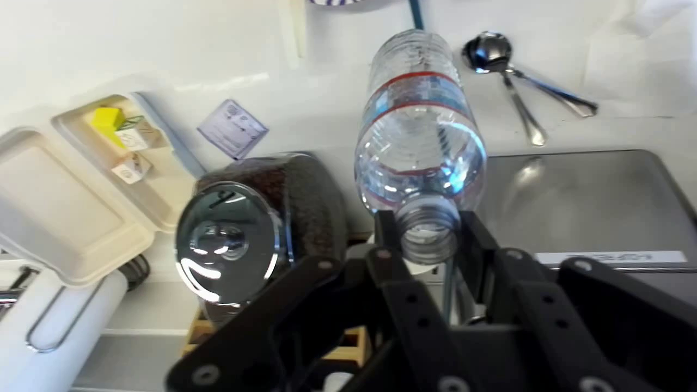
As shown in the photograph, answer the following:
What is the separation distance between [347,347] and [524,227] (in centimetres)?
25.0

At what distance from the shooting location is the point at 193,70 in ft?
1.487

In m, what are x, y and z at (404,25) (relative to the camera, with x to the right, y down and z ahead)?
(0.051, -0.166, 0.385)

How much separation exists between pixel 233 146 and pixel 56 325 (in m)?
0.424

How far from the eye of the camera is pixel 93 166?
541 mm

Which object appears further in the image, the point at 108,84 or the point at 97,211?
the point at 97,211

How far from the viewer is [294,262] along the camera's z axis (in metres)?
0.424

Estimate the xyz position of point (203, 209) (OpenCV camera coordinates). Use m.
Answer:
(-0.157, 0.012, 0.427)

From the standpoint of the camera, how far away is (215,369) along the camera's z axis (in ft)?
0.266

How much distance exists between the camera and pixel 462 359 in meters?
0.076

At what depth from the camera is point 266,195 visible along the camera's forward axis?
0.423m

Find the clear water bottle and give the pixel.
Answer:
(416, 128)

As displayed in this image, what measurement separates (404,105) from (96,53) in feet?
1.422

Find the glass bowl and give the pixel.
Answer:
(316, 203)

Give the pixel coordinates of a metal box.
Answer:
(588, 202)

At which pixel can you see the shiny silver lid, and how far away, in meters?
(231, 242), 0.412 meters

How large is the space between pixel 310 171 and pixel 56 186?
393mm

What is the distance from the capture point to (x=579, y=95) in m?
0.415

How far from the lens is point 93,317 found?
2.218ft

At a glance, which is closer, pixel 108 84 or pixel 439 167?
pixel 439 167

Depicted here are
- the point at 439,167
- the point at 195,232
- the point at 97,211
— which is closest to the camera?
the point at 439,167
